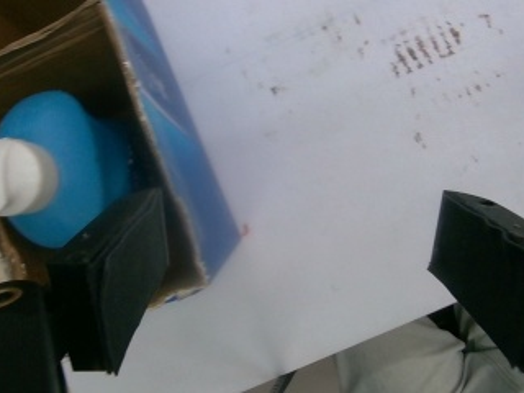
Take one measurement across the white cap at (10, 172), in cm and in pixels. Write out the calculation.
True span ≈ 3.2 cm
Edges: (3, 138), (19, 215)
Span in the image = √((19 - 3)² + (215 - 138)²) = 79 px
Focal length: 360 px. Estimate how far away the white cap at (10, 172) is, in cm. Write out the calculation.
Distance from the camera = focal length · true span / span in the image = 360 · 3.2 / 79 = 14.6 cm
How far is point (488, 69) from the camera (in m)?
0.338
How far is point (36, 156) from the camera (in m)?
0.150
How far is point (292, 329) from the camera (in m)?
0.344
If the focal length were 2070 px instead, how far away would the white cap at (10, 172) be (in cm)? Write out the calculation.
Distance from the camera = focal length · true span / span in the image = 2070 · 3.2 / 79 = 83.8 cm
